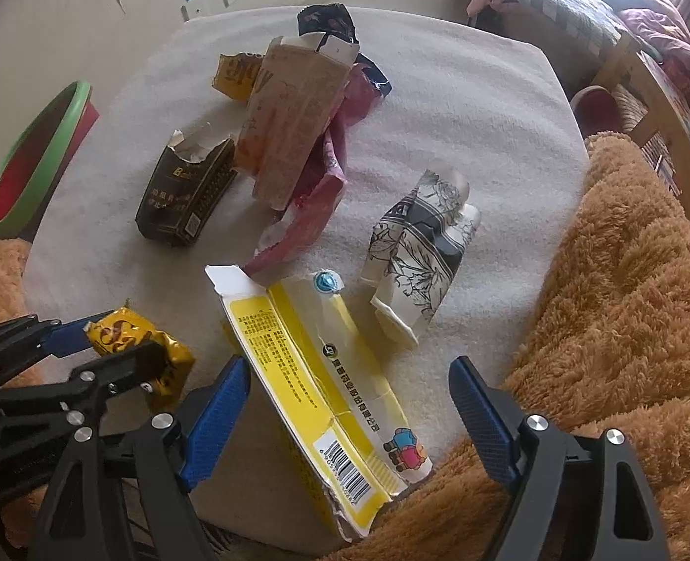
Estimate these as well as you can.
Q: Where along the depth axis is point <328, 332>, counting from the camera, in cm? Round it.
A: 14 cm.
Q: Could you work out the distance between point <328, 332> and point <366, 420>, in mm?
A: Best guess: 46 mm.
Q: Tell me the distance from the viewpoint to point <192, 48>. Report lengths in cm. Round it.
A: 26 cm, roughly.
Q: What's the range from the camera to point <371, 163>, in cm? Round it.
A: Depth: 20 cm.
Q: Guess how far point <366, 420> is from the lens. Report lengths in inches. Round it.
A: Roughly 5 in.
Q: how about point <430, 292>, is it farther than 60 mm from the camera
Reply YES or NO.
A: YES
